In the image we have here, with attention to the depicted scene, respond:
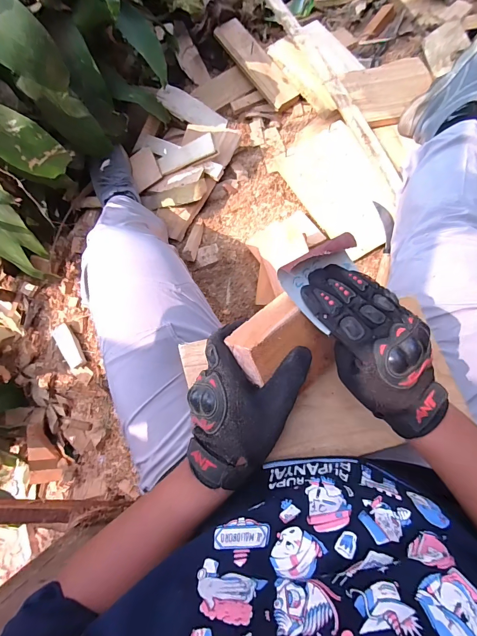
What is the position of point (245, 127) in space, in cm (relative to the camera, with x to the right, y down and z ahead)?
(2.3, -59.3, 103.5)

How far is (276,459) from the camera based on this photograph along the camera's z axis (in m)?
0.380

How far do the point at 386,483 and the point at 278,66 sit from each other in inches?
43.42

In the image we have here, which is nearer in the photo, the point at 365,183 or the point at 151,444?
the point at 151,444

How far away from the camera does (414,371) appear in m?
0.309

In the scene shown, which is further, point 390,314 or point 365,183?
point 365,183

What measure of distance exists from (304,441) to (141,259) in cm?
30.3

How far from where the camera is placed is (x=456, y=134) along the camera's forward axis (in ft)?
2.276

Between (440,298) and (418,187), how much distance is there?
10.99 inches

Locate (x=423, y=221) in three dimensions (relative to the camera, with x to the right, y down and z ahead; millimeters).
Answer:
(337, -175, 605)

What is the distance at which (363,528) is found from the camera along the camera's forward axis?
0.280 meters

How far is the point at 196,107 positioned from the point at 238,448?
103.4 cm

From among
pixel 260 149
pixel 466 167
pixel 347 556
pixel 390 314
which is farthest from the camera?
pixel 260 149

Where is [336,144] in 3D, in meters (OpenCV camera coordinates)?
(0.235, -0.416, 0.799)

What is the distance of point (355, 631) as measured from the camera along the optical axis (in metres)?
0.206

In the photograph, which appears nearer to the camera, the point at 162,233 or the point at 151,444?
the point at 151,444

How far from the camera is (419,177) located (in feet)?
2.196

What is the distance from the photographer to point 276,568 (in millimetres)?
265

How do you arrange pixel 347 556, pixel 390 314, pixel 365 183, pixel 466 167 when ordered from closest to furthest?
pixel 347 556, pixel 390 314, pixel 466 167, pixel 365 183

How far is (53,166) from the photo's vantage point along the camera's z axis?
1.947 ft

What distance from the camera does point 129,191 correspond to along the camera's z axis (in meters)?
0.809

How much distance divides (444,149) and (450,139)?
0.094 feet

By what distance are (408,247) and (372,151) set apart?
32.9 centimetres
